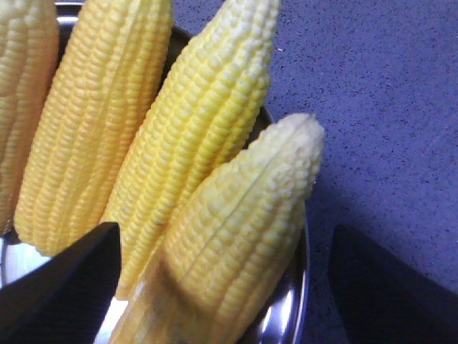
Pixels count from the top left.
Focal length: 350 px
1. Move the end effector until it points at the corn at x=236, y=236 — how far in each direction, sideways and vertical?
0.1 inches to the right; 0.3 inches up
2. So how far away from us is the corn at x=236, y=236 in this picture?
approx. 4.4 inches
